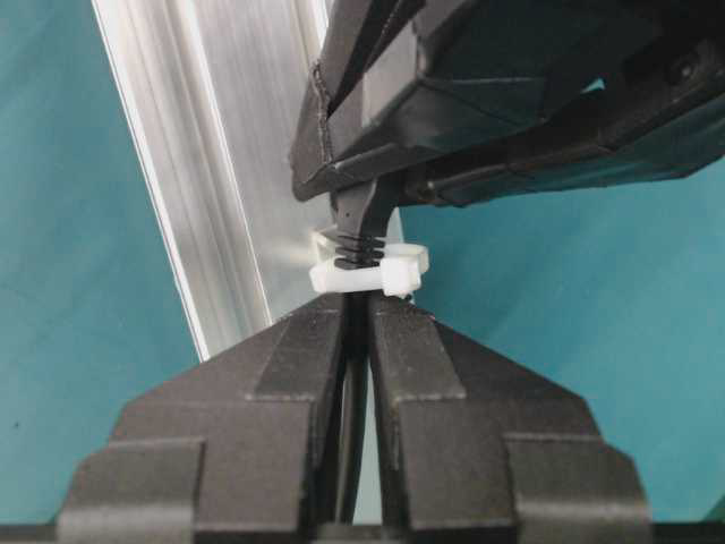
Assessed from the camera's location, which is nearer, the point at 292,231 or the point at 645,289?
the point at 292,231

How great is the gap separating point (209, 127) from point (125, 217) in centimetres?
4.0

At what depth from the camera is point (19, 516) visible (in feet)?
0.700

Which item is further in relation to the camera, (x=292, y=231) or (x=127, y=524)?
(x=292, y=231)

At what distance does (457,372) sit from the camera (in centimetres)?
9.7

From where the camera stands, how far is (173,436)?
0.254 ft

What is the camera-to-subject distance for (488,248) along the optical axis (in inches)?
9.68

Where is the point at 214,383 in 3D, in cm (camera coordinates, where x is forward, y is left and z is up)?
(9.5, 1.9, -1.3)

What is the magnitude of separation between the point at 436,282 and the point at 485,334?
1.15 inches

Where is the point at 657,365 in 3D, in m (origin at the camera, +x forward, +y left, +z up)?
(0.292, -0.119, -0.033)

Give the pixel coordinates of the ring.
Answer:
(385,271)

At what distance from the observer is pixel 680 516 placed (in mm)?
325

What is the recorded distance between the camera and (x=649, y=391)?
295mm

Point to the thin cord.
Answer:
[354, 387]

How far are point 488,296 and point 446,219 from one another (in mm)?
33

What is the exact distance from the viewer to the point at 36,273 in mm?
195

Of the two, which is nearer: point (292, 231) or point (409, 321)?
point (409, 321)

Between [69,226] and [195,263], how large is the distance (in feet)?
0.123

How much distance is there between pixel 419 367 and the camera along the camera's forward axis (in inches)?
3.95
